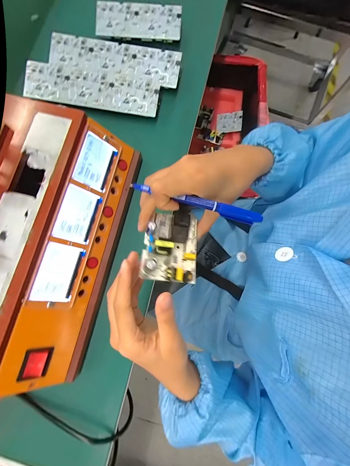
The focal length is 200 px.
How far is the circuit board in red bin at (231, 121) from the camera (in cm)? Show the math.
Edges: (216, 122), (242, 122)
True size across the view: about 8.4 cm
Size in pixels = 242 - 216 = 26 px
Distance from the camera = focal length * true size / size in pixels = 200 * 8.4 / 26 = 64.6 cm
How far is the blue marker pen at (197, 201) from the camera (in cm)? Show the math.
Edges: (132, 184), (262, 221)
True size across the view: about 13.8 cm
Size in pixels = sqrt((262 - 132)^2 + (221 - 184)^2) = 135 px
Distance from the camera = focal length * true size / size in pixels = 200 * 13.8 / 135 = 20.4 cm
